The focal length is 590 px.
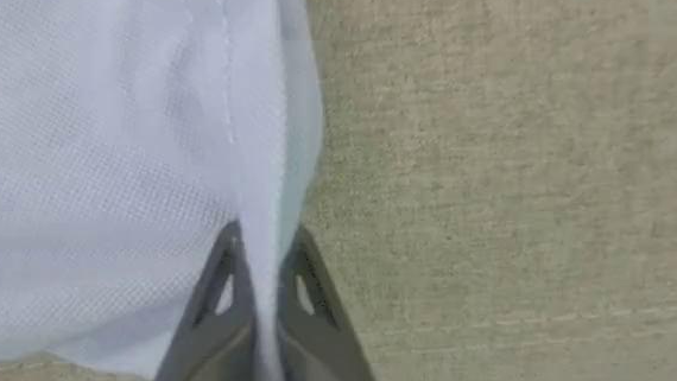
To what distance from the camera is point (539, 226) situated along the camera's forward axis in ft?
0.42

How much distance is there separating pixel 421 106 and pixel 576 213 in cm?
4.1

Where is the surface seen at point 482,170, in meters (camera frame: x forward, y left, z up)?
(0.125, -0.029, 0.004)

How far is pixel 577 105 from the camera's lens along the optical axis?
125 millimetres

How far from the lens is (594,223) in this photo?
5.16 inches

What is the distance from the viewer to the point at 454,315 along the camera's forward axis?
132 millimetres

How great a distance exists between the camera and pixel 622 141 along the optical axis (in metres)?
0.13

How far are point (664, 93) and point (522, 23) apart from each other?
3.4cm

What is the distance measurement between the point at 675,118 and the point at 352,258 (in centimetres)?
7.3

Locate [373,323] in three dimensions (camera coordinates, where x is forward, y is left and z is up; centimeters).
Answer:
(13.0, -0.7, -2.9)

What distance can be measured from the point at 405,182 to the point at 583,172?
0.04m

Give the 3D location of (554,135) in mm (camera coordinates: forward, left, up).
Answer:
(125, -43, 11)

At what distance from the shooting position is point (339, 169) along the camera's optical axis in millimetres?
121

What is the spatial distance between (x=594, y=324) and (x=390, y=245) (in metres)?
0.05

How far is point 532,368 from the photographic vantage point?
13.7cm

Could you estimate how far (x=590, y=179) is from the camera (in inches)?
5.06

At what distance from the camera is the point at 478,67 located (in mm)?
121

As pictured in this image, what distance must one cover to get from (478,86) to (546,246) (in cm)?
3.8
